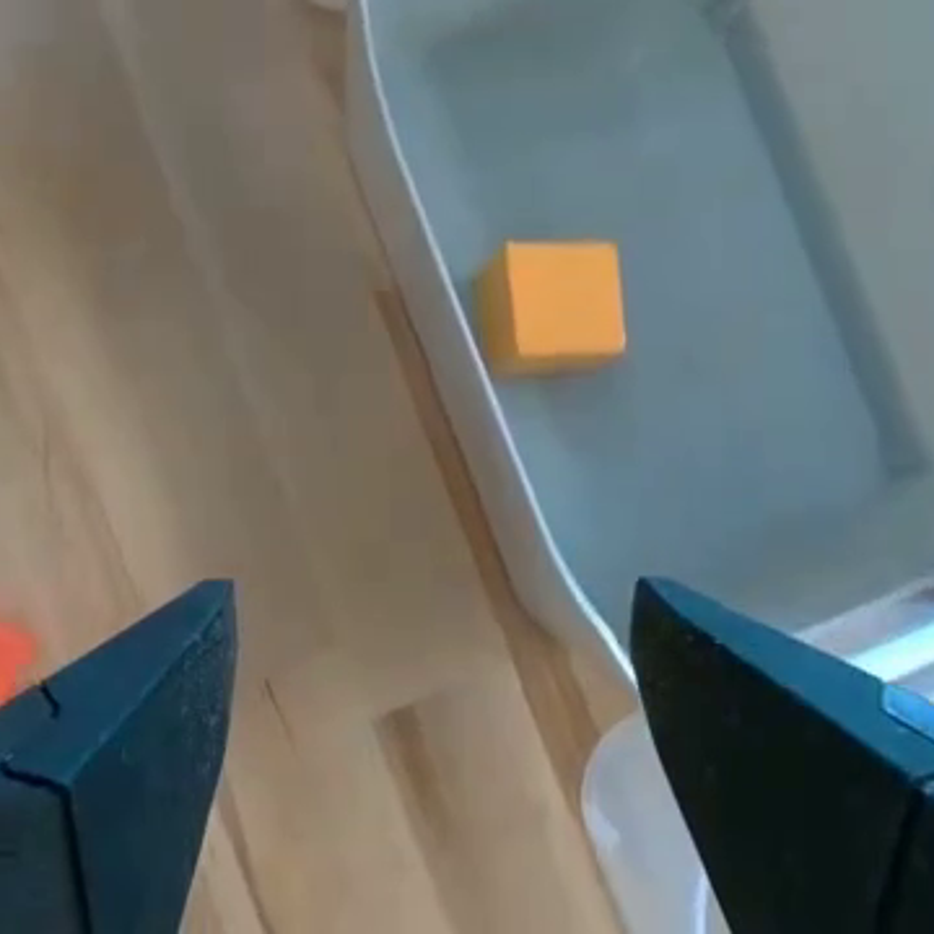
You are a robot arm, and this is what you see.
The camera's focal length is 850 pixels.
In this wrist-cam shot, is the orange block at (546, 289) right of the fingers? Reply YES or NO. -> YES
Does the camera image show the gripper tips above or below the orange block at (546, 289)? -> In the camera image, the gripper tips are below the orange block at (546, 289).
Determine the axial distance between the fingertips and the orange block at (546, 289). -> About 5.0 in, forward only.
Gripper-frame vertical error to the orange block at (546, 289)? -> Go 0.9 in up.
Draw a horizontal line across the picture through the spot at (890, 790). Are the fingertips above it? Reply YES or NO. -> YES.
